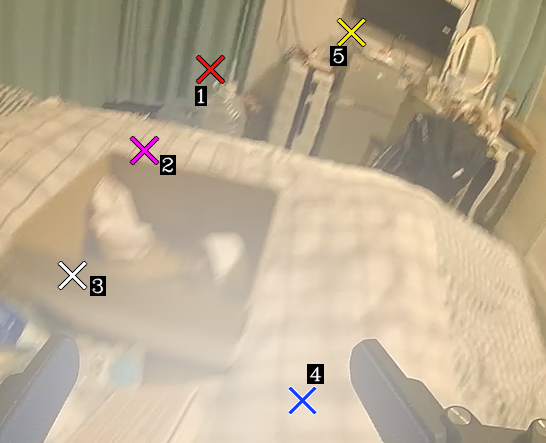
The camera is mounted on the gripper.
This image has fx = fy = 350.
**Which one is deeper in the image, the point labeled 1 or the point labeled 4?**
The point labeled 1

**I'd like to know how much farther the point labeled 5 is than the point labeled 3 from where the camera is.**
Roughly 6.0 ft

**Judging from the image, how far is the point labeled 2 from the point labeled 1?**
Roughly 6.5 ft

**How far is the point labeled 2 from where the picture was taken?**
Roughly 1.8 ft

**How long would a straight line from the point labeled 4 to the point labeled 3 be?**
Roughly 0.7 ft

